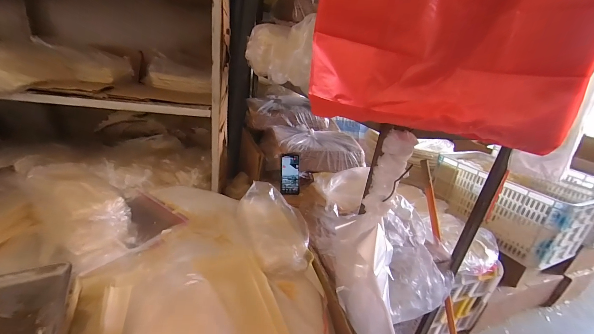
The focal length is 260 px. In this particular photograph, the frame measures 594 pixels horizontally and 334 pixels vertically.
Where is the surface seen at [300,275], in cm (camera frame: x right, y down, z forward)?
(0.9, 27.9, 66.5)

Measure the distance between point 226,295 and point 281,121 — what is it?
0.908 meters

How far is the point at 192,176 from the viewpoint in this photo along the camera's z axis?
40.78 inches

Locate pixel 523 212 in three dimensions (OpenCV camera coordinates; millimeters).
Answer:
(1138, 230, 1299)

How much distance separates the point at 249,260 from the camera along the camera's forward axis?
2.223 ft

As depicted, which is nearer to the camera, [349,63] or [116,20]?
[349,63]

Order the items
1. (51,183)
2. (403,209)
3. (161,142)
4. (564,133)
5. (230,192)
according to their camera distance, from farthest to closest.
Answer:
(161,142)
(230,192)
(403,209)
(51,183)
(564,133)

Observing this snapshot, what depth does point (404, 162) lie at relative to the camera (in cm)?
42.5

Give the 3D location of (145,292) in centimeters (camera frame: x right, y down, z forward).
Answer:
(-25.5, 21.2, 43.4)

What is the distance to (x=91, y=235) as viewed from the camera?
647 millimetres

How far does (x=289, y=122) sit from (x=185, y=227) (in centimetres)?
73.9

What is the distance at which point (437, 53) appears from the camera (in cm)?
34.1

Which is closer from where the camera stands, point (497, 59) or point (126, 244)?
point (497, 59)

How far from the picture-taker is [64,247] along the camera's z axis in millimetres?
625

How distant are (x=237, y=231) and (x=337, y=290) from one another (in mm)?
355

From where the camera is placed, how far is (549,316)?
5.705 feet

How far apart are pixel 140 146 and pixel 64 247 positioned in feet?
1.984

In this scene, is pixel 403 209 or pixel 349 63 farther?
pixel 403 209

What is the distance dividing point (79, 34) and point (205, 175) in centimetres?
85.2

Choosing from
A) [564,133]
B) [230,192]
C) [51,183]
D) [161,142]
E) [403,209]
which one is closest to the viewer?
[564,133]

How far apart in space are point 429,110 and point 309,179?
2.529 ft

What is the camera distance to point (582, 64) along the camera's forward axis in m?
0.301

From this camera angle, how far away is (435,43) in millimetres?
337
